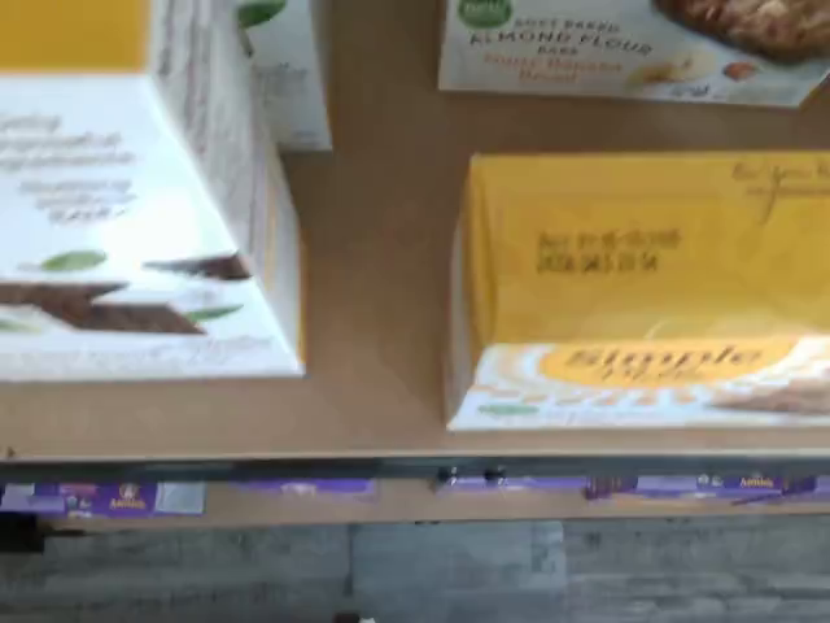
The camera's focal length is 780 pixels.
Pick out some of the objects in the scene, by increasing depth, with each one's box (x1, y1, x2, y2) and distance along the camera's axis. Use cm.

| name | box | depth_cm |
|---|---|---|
| yellow and white box | [0, 0, 303, 380] | 15.7 |
| yellow and white box | [446, 152, 830, 430] | 16.6 |
| yellow and white box | [237, 0, 332, 151] | 25.1 |
| white snack bar box | [440, 0, 830, 108] | 29.5 |
| purple box | [0, 483, 205, 518] | 71.4 |
| purple box | [237, 479, 376, 497] | 74.0 |
| purple box | [438, 476, 589, 492] | 74.4 |
| purple box | [586, 475, 791, 504] | 77.3 |

